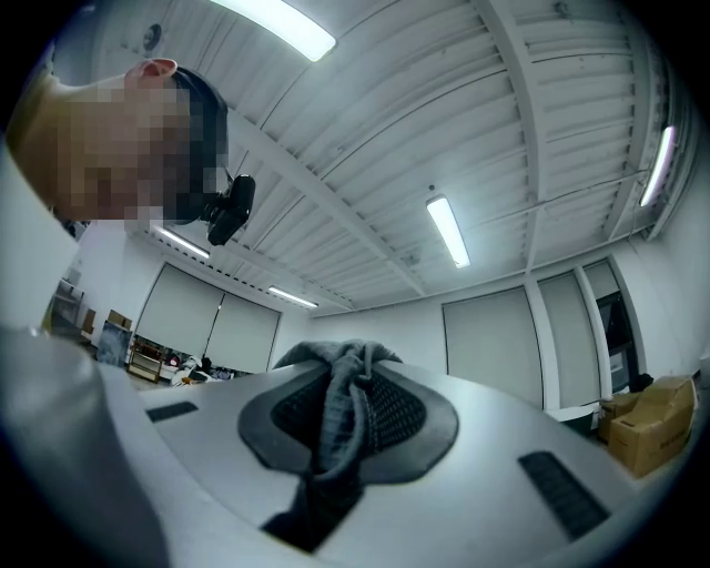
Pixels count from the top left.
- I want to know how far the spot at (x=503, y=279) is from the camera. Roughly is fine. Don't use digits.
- Two hundred thirty-six centimetres
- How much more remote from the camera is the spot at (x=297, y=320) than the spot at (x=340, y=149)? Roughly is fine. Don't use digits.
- Three hundred seventy-eight centimetres
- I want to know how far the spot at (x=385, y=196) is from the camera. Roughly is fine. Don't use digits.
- One hundred fifty-nine centimetres
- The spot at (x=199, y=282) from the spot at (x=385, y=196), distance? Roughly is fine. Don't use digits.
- Four hundred seventy-five centimetres
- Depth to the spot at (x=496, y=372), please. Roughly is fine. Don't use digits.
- One hundred ninety-three centimetres
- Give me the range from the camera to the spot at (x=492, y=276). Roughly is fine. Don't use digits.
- Two hundred thirty-one centimetres
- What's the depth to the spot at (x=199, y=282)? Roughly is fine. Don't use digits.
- Three hundred thirty-seven centimetres
